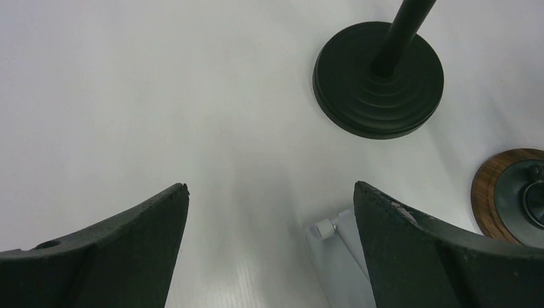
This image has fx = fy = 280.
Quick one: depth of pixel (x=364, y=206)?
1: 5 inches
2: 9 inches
1

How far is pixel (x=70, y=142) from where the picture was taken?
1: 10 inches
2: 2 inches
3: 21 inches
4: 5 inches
1

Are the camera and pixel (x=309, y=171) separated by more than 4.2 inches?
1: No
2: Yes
2

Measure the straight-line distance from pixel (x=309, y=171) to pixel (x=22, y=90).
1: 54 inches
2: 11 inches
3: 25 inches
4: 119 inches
2

